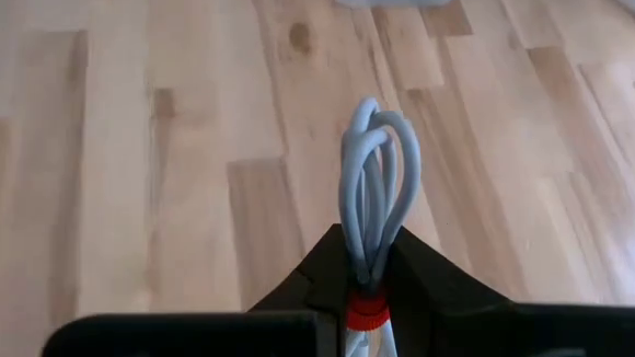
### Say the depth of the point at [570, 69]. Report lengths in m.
0.306

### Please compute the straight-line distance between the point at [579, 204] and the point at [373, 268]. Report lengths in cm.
25.0

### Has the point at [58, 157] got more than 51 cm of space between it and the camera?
No

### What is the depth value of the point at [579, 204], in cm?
25.9

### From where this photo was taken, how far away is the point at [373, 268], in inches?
3.6

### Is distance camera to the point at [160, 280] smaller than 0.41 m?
Yes

